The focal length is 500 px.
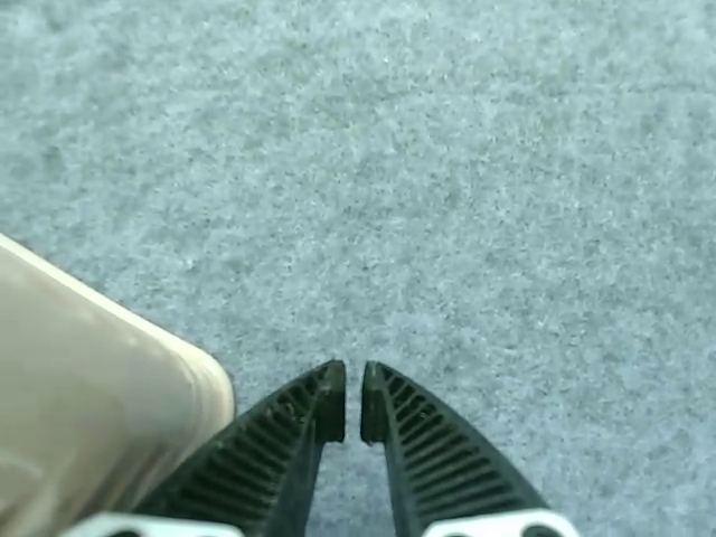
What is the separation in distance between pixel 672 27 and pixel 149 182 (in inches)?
7.07

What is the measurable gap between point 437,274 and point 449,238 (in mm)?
11

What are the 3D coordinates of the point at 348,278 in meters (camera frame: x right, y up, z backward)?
(-0.006, -0.002, -0.143)

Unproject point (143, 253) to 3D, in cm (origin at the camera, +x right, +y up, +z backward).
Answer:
(-6.1, 0.4, -13.7)

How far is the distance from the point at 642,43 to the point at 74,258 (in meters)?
0.19

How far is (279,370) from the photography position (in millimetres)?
137

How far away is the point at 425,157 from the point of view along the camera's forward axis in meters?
0.15

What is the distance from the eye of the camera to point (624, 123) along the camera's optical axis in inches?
6.50

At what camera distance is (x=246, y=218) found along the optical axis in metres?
0.14

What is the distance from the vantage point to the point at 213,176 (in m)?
0.14

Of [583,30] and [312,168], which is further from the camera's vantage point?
[583,30]

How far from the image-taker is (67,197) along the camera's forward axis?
13.6cm

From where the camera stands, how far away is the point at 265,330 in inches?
5.43

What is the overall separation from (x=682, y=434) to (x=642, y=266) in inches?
2.02

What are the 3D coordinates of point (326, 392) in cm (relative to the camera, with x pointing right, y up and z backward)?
(-1.0, -2.7, -11.0)

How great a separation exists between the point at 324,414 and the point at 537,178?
0.10 meters

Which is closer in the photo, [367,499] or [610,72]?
[367,499]

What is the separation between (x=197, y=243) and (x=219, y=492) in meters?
0.07

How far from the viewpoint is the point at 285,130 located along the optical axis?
148mm

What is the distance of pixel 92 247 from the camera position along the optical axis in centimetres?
13.5
